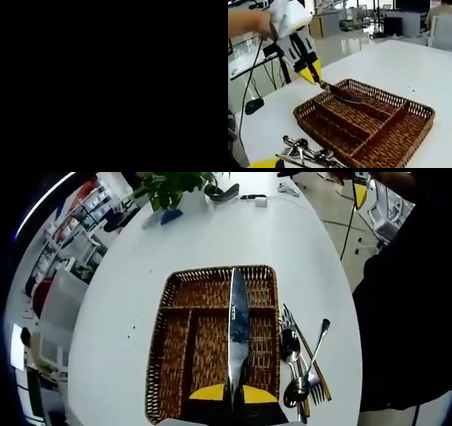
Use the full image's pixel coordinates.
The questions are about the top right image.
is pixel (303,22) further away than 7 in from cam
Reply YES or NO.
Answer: YES.
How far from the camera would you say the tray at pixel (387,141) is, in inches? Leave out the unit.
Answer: 15.1
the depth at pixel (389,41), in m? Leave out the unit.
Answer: 1.237
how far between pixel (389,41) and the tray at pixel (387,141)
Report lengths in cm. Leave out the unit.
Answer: 102.7
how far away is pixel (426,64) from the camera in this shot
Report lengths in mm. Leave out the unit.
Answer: 770
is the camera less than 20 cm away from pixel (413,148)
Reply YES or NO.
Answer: NO.
